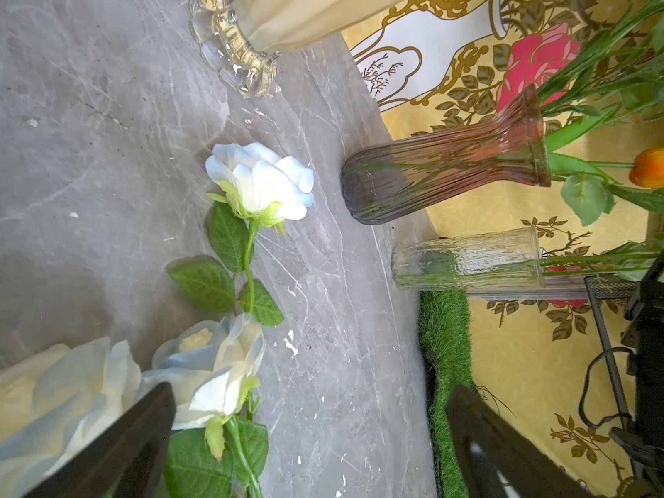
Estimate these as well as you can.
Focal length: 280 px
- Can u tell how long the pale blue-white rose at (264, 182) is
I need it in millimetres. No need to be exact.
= 87
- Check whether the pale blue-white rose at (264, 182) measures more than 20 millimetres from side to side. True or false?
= true
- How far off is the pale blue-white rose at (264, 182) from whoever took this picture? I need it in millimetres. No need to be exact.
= 205
